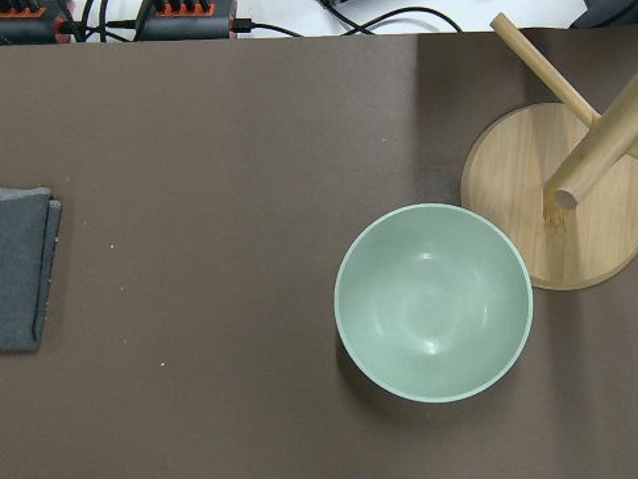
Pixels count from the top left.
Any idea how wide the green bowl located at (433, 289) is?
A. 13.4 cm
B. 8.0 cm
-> A
